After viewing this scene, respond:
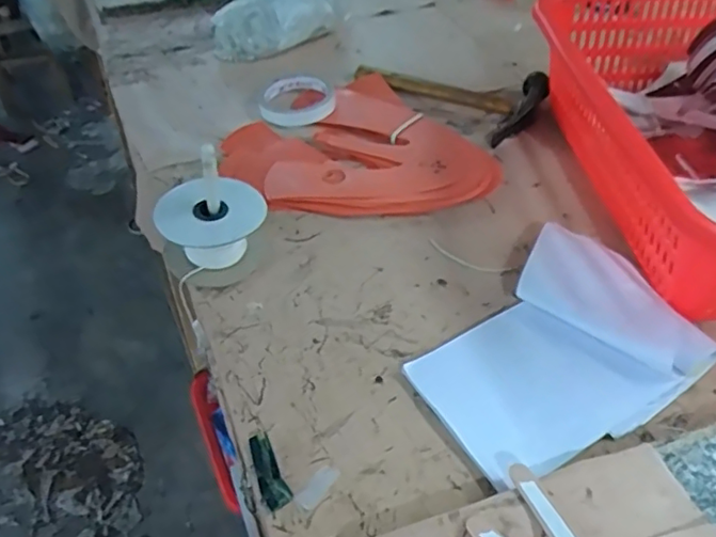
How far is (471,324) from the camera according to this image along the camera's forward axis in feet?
1.69

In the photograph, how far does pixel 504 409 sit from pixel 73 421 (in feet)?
3.41

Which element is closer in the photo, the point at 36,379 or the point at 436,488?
the point at 436,488

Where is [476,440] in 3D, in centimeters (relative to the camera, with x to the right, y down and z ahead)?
(8.5, 12.3, 44.0)

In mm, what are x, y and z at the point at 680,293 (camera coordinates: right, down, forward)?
(261, 20, 492)

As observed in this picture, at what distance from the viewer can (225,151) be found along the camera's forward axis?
65.9 centimetres

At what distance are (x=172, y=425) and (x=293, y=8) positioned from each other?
2.772ft

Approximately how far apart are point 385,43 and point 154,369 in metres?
0.85

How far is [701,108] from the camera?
59.7cm

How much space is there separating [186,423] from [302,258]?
0.81 metres

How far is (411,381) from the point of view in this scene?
476 mm

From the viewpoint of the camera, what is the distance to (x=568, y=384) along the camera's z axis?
0.47 meters

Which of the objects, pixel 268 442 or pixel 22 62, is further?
pixel 22 62

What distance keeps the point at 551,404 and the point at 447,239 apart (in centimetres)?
19.5

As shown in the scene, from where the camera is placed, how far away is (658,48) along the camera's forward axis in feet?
2.30

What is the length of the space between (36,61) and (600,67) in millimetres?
1540

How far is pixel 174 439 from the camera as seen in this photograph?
1.23 metres

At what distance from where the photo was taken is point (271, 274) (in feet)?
1.81

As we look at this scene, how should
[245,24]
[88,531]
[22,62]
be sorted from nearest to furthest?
[245,24], [88,531], [22,62]

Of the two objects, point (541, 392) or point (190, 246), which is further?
point (190, 246)

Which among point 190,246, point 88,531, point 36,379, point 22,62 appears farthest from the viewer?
point 22,62

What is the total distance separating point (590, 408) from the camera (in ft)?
1.48

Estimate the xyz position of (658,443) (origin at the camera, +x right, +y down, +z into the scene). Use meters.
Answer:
(0.206, 0.120, 0.416)
